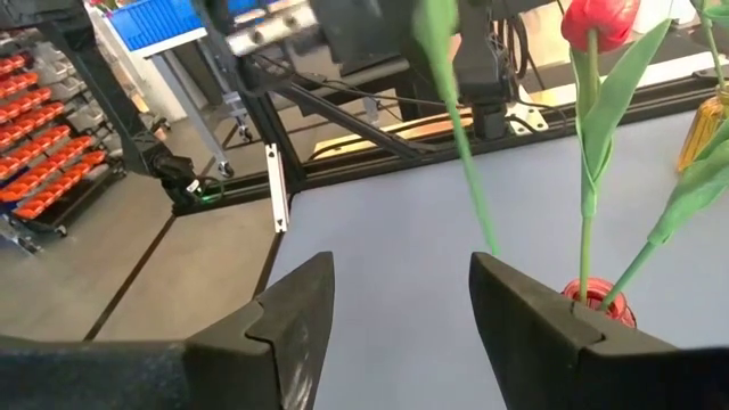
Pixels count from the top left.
<question>If this photo were printed and then turned round through a full circle, which side would the red vase near (x=619, y=309) be on, right or left?
A: left
B: right</question>
<answer>B</answer>
<question>After applying np.flipud to the image, which would appear lower, the stem near (x=586, y=218) or the red vase near (x=619, y=309)?
A: the red vase
B: the stem</question>
<answer>B</answer>
<question>Would the red vase near (x=619, y=309) appear on the right or left if this photo were shown unmirrored?
A: right
B: left</question>
<answer>A</answer>
